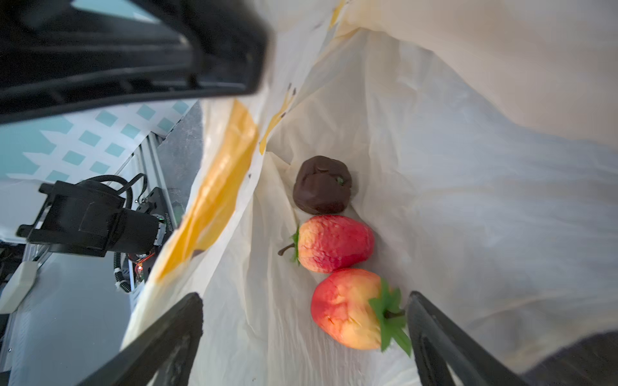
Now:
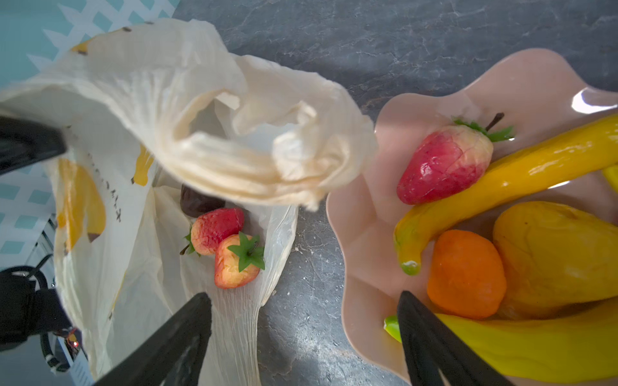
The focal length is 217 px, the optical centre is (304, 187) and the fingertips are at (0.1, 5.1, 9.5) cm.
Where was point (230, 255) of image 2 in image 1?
[362, 307]
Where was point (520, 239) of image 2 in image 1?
out of view
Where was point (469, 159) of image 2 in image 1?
out of view
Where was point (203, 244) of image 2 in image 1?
[314, 259]
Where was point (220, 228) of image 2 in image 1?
[344, 249]
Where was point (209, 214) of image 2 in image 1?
[330, 221]
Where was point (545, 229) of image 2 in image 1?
out of view
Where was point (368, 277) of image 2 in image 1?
out of view
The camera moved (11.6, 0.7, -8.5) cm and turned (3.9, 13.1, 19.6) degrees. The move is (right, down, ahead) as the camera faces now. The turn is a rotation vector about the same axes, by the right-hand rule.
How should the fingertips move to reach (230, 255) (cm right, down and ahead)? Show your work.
Same point in image 1: (362, 307)
Lens distortion: small
Without the rotation = (362, 307) rotated by (-3.9, -13.1, -19.6) degrees = (351, 301)
Parallax in x = 351 − 230 = 121 px
Pixels from centre = 351 − 304 = 47 px
Depth = (focal length × move right − pixels from centre × move ahead) ÷ parallax = (217 × 11.6 − 47 × (-8.5)) ÷ 121 = (2517.2 − (-399.5)) ÷ 121 = 2916.7 ÷ 121 = 24.1 cm
Right of the camera ≈ -8.2 cm
Down from the camera ≈ 7.1 cm
Offset = (right, down, depth) − fingertips = (-8.2, 7.1, 24.1) − (0.1, 5.1, 9.5) = (-8.3, 2.0, 14.6) cm
Between the fingers? no
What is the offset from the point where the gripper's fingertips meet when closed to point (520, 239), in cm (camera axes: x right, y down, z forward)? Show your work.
Same point in image 1: out of view, so can't triangulate
Depth by eye ≈ 14.6 cm
Right of the camera ≈ 14.6 cm
Down from the camera ≈ 3.3 cm
Offset = (right, down, depth) − fingertips = (14.6, 3.3, 14.6) − (0.1, 5.1, 9.5) = (14.5, -1.8, 5.1) cm
Between the fingers? no
